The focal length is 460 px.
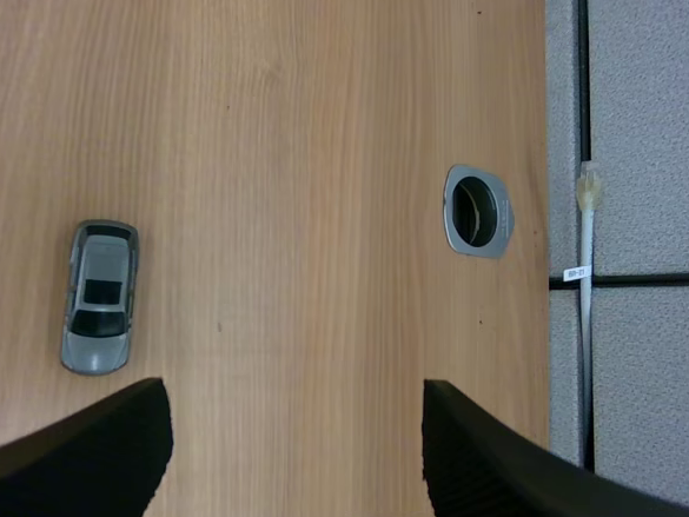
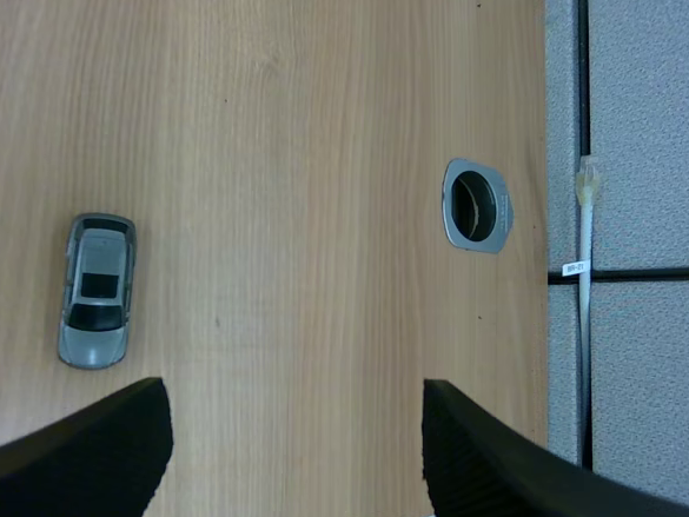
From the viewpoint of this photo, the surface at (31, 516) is 2.6 inches away.
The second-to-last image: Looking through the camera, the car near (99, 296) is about 7.6 inches away.
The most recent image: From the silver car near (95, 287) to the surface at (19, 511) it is 5.6 inches.
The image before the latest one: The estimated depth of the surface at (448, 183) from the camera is 13.9 inches.
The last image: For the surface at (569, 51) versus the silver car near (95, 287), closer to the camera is the silver car near (95, 287).
